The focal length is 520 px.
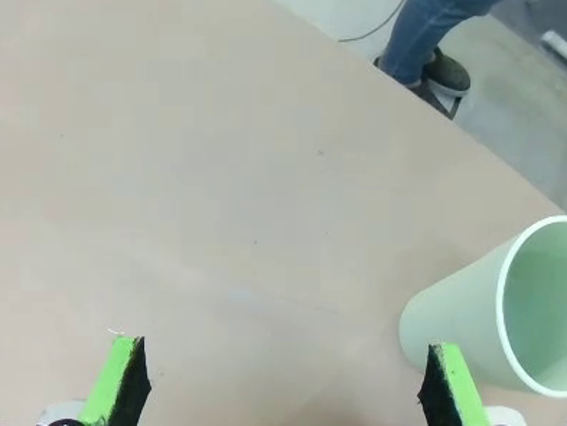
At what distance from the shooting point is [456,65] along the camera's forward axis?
1456 mm

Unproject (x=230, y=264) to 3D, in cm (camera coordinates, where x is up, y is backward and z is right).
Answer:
(-3.7, -37.0, -3.8)

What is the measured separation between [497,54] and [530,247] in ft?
5.103

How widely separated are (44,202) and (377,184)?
0.257 meters

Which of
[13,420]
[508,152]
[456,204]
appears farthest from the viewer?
[508,152]

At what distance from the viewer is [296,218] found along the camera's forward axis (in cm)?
38.6

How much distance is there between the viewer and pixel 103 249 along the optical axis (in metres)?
0.359

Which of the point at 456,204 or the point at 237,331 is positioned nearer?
the point at 237,331

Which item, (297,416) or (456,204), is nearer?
(297,416)

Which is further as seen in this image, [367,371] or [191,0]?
[191,0]

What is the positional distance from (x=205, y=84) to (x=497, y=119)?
1357 millimetres

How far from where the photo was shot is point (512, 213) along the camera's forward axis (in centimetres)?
41.7

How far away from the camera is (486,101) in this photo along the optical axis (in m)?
1.537

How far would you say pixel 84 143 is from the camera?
1.235 feet

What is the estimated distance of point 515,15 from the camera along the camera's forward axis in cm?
166.2

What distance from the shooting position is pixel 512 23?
164.8 centimetres

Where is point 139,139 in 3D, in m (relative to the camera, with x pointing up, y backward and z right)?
(0.056, -0.384, -0.110)

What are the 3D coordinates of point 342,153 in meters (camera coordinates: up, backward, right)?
(0.046, -0.405, 0.047)

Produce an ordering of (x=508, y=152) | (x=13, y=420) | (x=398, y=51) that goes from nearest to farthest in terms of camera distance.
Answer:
(x=13, y=420), (x=398, y=51), (x=508, y=152)

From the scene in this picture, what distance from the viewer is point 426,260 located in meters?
0.393

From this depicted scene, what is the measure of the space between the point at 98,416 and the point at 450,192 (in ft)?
1.194

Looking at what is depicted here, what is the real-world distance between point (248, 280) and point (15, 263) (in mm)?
174

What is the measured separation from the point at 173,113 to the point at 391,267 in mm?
206
